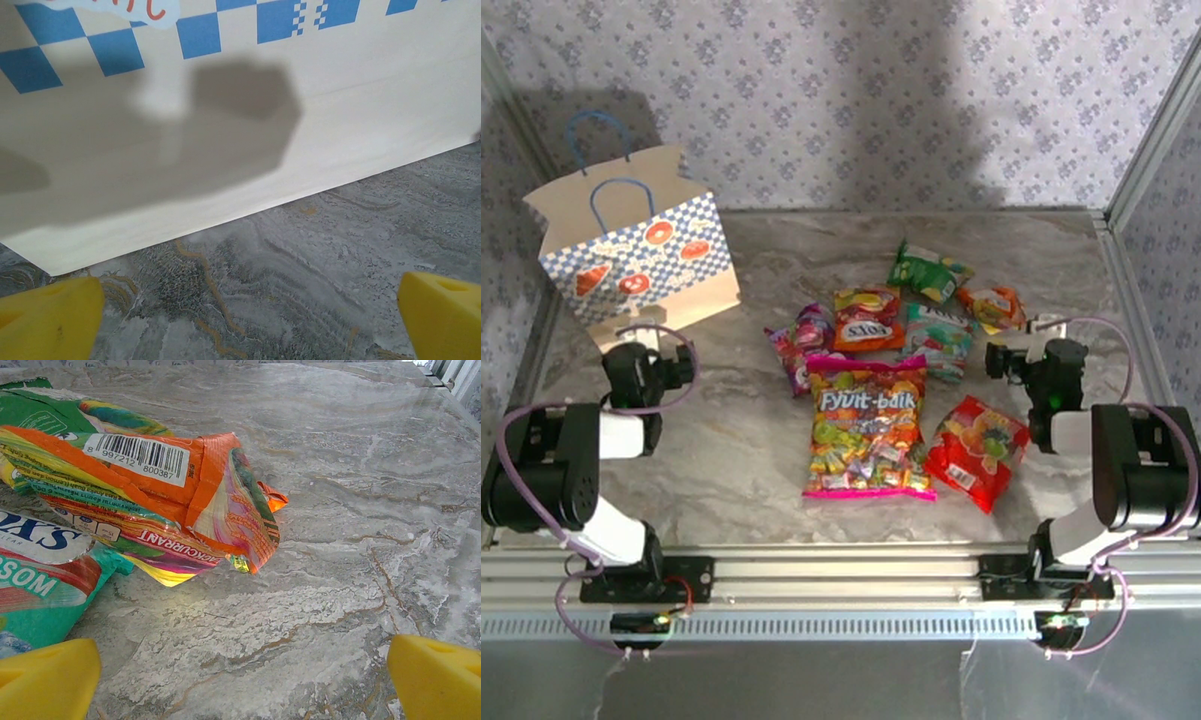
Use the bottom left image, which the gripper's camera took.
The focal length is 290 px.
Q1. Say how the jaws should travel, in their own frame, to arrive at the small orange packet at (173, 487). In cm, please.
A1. 2.6 cm to the left, 4.3 cm up, 3.8 cm forward

